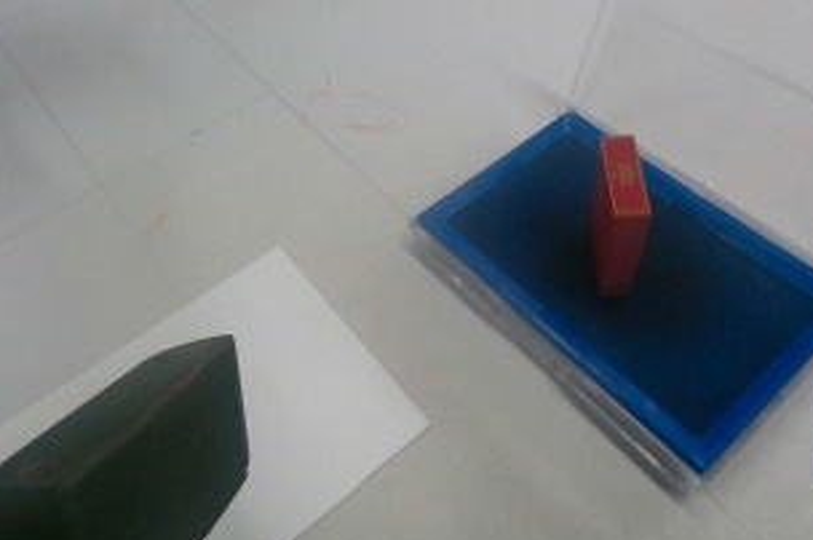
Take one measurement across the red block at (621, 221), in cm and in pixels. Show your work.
Real span ~ 4.9 cm
Endpoints: (621, 137), (621, 295)
Apparent span = 295 - 137 = 158 px
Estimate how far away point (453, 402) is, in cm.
19.7
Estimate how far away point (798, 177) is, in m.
0.24
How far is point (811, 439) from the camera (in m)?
0.18
